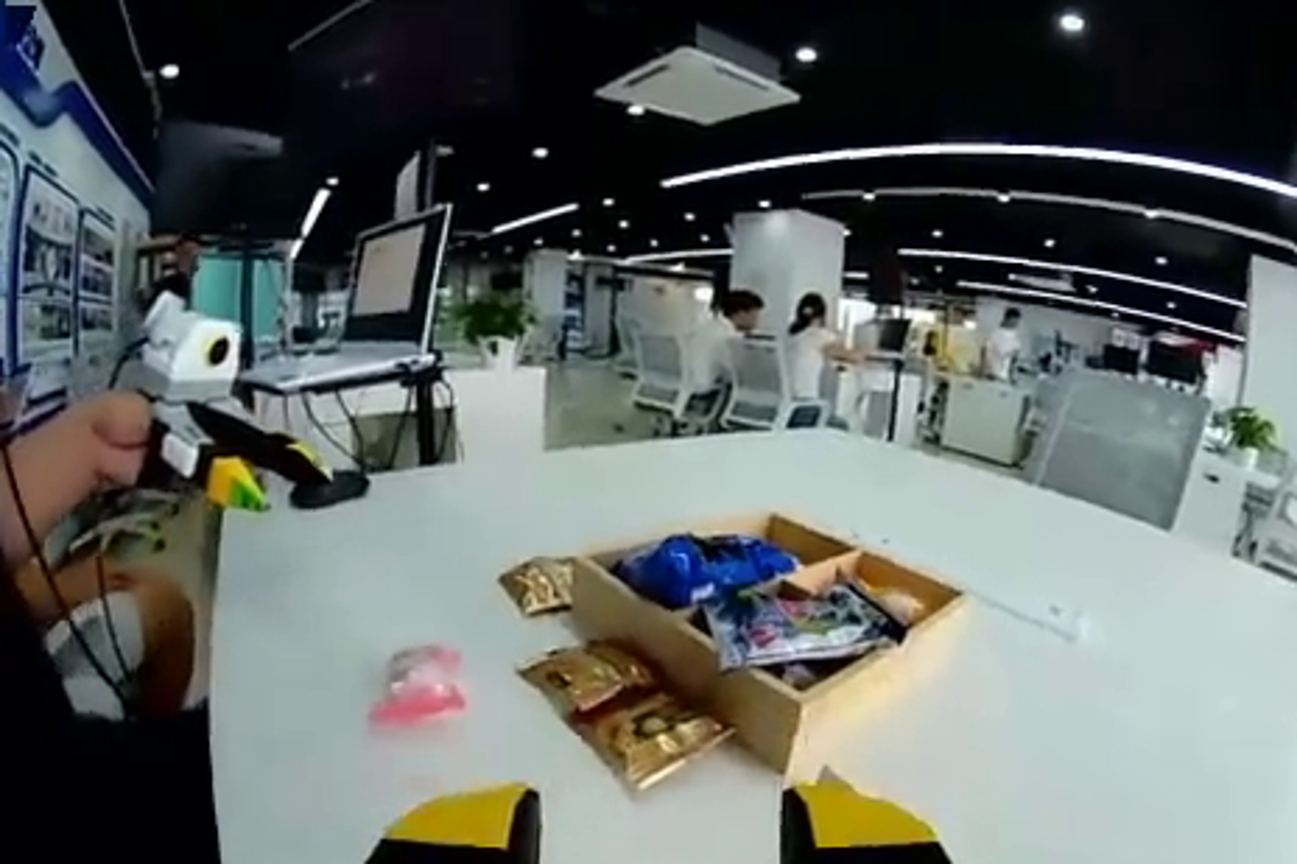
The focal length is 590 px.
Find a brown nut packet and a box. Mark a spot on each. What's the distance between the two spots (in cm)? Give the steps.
Brown nut packet: at (588, 678), depth ≈ 31.4 cm
Box: at (778, 720), depth ≈ 26.5 cm
Difference in the image plane ≈ 9.6 cm
Depth difference = 31.4 − 26.5 = 4.9 cm
Distance = √(difference in the image plane² + depth difference²) = √(9.6² + 4.9²) = 10.8 cm
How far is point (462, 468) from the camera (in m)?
0.78
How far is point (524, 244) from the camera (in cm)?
528.6
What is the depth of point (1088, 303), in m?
4.63
